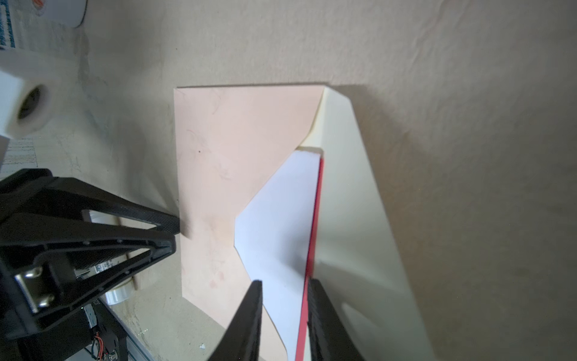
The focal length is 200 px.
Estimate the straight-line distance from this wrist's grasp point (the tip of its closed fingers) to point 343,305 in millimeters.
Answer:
31

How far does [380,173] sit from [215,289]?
0.466 ft

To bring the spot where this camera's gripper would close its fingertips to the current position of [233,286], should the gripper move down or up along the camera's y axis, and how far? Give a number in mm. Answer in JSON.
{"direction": "down", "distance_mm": 20}

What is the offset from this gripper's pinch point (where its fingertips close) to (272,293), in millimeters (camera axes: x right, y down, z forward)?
(-7, 15, 28)

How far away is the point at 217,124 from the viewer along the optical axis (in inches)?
4.92

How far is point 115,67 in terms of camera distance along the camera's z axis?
0.183 m

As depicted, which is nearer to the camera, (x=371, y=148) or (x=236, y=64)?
(x=371, y=148)

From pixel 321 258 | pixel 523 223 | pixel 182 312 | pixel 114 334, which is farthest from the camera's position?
pixel 114 334

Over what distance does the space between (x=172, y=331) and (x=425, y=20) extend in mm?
288

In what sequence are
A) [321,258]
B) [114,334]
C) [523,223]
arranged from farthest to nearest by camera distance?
1. [114,334]
2. [321,258]
3. [523,223]

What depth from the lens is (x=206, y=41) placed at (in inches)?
4.71

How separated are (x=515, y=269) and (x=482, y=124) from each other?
4.6 cm

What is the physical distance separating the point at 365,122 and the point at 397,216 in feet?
0.124

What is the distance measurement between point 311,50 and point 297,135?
3.5 cm

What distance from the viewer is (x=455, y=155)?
69 mm

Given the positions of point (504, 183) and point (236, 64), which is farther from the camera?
point (236, 64)

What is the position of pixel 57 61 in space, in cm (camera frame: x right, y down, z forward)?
(-29.1, -13.9, 25.9)

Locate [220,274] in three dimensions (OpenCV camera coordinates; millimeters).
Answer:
(-47, 65, 147)

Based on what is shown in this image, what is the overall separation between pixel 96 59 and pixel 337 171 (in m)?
0.261

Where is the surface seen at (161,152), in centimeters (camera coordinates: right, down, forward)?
(-10.0, -1.9, 16.4)

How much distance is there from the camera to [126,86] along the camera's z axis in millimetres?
178

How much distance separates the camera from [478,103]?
65 millimetres

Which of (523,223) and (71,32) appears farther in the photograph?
(71,32)

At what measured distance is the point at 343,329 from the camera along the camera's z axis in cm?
6.6

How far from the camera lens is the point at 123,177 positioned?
0.209 meters

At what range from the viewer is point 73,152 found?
281 millimetres

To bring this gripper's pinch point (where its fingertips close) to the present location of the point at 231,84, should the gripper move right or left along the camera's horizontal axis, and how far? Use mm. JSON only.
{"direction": "left", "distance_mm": 30}
